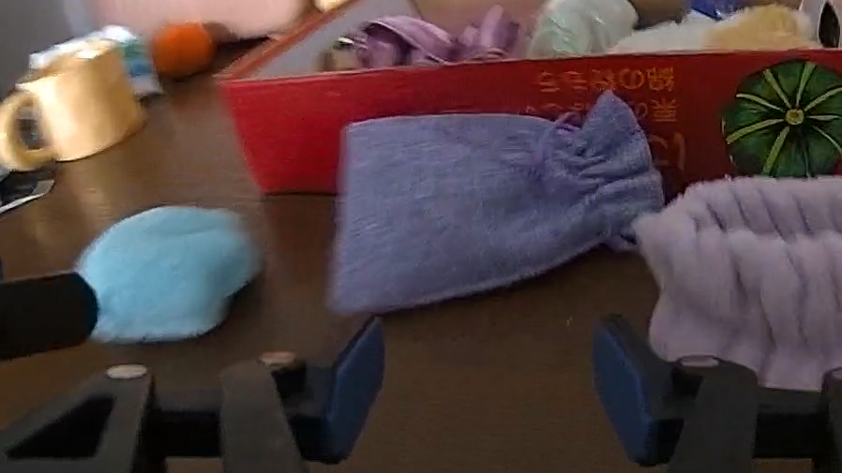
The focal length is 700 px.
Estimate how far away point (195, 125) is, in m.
0.527
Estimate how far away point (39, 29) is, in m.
3.500
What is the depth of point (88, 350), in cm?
27.9
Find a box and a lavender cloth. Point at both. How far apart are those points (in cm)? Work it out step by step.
Box: pixel (699, 103), depth ≈ 27.8 cm
Lavender cloth: pixel (453, 205), depth ≈ 26.6 cm
Gap in the image plane ≈ 10.8 cm
Depth gap = 27.8 - 26.6 = 1.2 cm
Straight-line distance = √(gap in the image plane² + depth gap²) = √(10.8² + 1.2²) = 10.9 cm
